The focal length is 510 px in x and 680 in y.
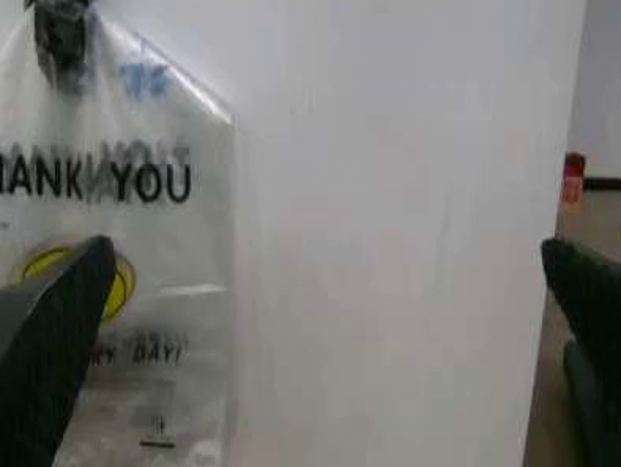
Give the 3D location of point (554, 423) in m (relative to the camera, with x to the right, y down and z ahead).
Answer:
(0.470, 0.277, 1.020)

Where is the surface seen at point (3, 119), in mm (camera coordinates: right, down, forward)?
(-305, -85, 485)

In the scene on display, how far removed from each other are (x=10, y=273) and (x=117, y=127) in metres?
0.161

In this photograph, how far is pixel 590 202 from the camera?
2.590m

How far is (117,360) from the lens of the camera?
1.704 ft

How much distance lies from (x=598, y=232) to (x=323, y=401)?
6.560ft

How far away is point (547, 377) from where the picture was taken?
3.781 feet

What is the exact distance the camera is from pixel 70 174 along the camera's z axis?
0.495m

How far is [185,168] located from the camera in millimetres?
511

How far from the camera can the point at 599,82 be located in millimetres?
2641

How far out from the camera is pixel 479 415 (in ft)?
1.987

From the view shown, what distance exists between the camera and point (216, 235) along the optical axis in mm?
527

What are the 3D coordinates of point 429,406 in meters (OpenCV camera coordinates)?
(0.136, 0.149, 0.599)

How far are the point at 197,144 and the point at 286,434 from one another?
0.272 metres

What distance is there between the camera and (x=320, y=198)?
544mm

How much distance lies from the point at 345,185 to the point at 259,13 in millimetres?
157

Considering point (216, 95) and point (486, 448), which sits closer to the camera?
point (216, 95)

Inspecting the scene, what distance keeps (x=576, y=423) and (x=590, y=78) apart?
6.617 ft

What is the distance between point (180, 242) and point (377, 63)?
0.792ft
